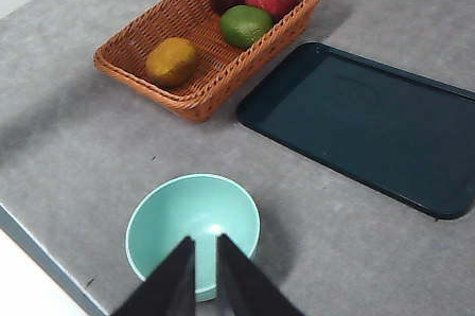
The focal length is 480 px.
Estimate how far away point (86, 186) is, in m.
0.547
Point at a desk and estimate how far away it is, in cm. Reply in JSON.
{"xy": [48, 138], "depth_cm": 61.5}
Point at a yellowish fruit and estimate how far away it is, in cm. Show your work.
Position in the image: (172, 63)
Opposite edges: (156, 46), (189, 79)
Apparent size = √((189 − 156)² + (79 − 46)²) = 47 px
Actual size ≈ 6.0 cm
Depth = focal length × actual size ÷ apparent size = 480 × 6.0 ÷ 47 = 61.3 cm
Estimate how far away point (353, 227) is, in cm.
44.8
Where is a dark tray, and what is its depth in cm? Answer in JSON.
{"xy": [381, 126], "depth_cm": 51.5}
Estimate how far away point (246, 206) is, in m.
0.439
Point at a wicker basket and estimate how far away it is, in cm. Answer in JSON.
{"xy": [174, 32], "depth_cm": 67.8}
